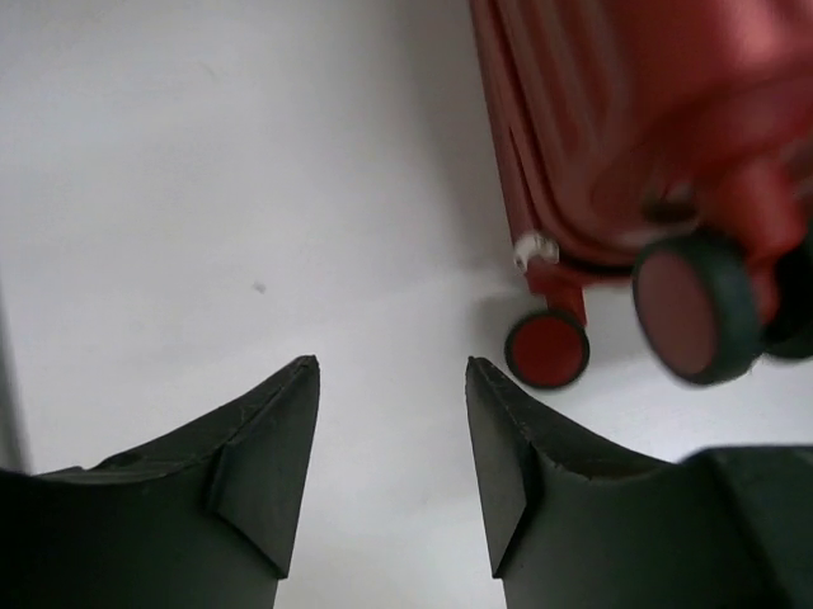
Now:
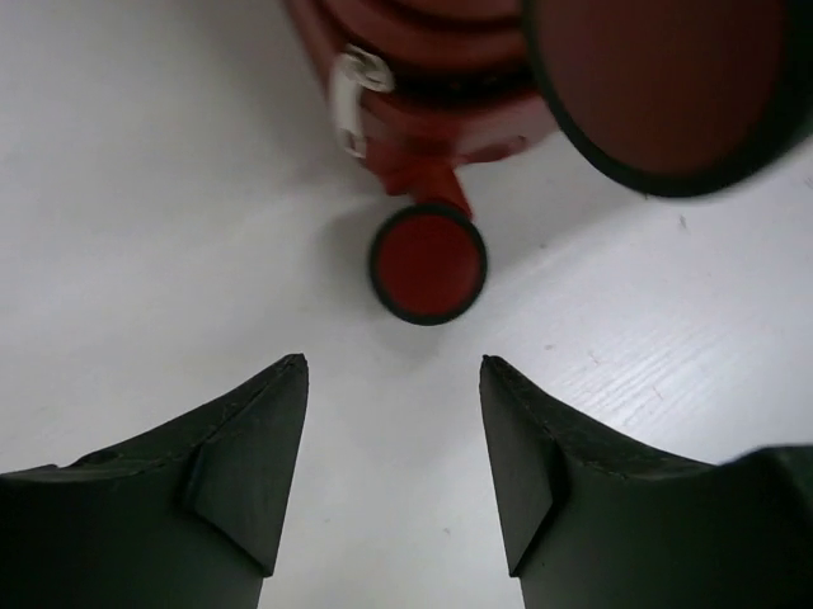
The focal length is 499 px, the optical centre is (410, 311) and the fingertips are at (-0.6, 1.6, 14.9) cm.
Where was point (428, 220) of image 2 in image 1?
[555, 322]
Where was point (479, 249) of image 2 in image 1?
[585, 348]
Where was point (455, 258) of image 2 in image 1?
[566, 351]
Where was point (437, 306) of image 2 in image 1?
[545, 379]
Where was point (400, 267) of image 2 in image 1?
[528, 347]
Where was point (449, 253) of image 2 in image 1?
[563, 347]
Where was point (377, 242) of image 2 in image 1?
[517, 328]
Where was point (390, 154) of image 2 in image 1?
[542, 277]
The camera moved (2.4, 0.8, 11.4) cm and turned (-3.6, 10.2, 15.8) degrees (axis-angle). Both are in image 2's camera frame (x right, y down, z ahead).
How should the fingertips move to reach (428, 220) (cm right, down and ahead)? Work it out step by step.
Match in image 1: (555, 322)
Lens distortion: small
Corrected for the turn = (555, 322) rotated by (3.6, -10.2, -15.8) degrees = (457, 264)
Disparity in y = 264 − 220 = 44 px
Pixels from centre = 264 − 311 = -47 px
Depth = (focal length × move down − pixels from centre × move ahead) ÷ disparity = (499 × 0.8 − (-47) × 11.4) ÷ 44 = (399.2 − (-535.8)) ÷ 44 = 935 ÷ 44 = 21.2 cm
Right of the camera = (x − centre x) × depth ÷ focal length = (428 − 410) × 21.2 ÷ 499 = 0.8 cm
Down from the camera = (y − centre y) × depth ÷ focal length = (220 − 311) × 21.2 ÷ 499 = -3.9 cm
From the fingertips = (right, down, depth) − fingertips = (0.8, -3.9, 21.2) − (-0.6, 1.6, 14.9) = (1.4, -5.5, 6.3) cm
Between the fingers? no
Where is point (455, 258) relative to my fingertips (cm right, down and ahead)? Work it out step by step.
Match in image 1: (566, 351)
Lens distortion: small
Corrected for the turn = (566, 351) rotated by (3.6, -10.2, -15.8) degrees = (474, 289)
Disparity in y = 289 − 258 = 31 px
Pixels from centre = 289 − 311 = -22 px
Depth = (focal length × move down − pixels from centre × move ahead) ÷ disparity = (499 × 0.8 − (-22) × 11.4) ÷ 31 = (399.2 − (-250.8)) ÷ 31 = 650 ÷ 31 = 21.0 cm
Right of the camera = (x − centre x) × depth ÷ focal length = (455 − 410) × 21.0 ÷ 499 = 1.9 cm
Down from the camera = (y − centre y) × depth ÷ focal length = (258 − 311) × 21.0 ÷ 499 = -2.2 cm
From the fingertips = (right, down, depth) − fingertips = (1.9, -2.2, 21.0) − (-0.6, 1.6, 14.9) = (2.5, -3.8, 6.1) cm
Between the fingers? no
